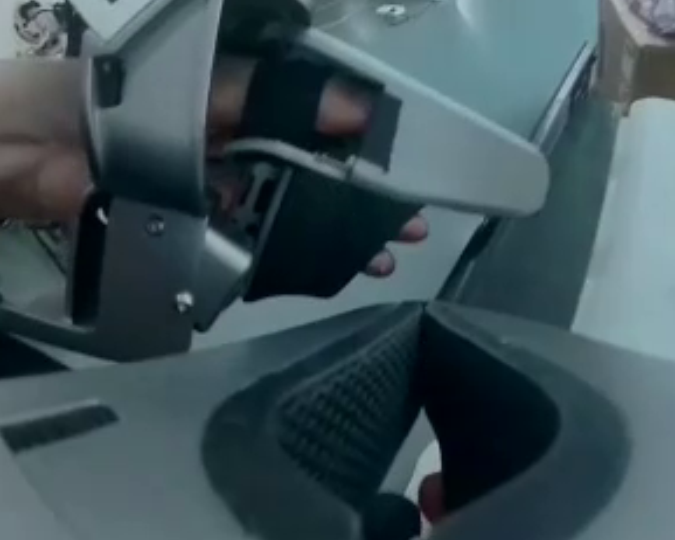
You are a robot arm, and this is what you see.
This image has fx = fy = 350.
is the point at (351, 106) nearer to camera compared to the point at (377, 12)
yes
ok so the point at (444, 164) and the point at (472, 40), which one is further away from the camera in this shot
point at (472, 40)
Camera distance of the point at (260, 8) (cm)? Roughly is fine.
9
Need depth of the point at (372, 202) from the camera. Give it in cm. Roughly is fine.
15
